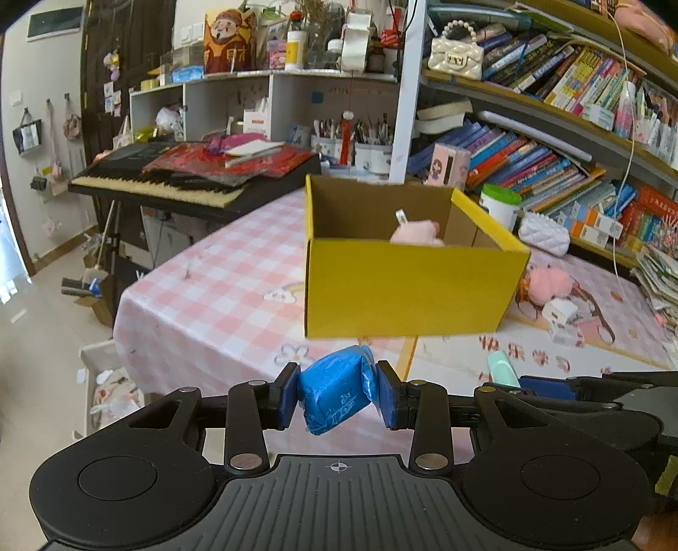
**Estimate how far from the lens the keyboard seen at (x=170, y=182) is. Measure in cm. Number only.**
68.7

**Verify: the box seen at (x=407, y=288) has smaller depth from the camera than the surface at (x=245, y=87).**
Yep.

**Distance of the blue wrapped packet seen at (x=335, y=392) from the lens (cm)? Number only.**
12.5

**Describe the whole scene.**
A black gripper is holding a small packet in front of a table covered with a patterned cloth, where an open box stands with a pink soft item inside. Crowded bookshelves are on the right, and a musical keyboard with things piled on top stands to the left. Behind them are a cluttered shelf unit, a dark door and a pale wall with items hanging on it.

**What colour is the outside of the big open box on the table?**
Yellow.

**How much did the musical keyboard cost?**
The photo can't tell me that.

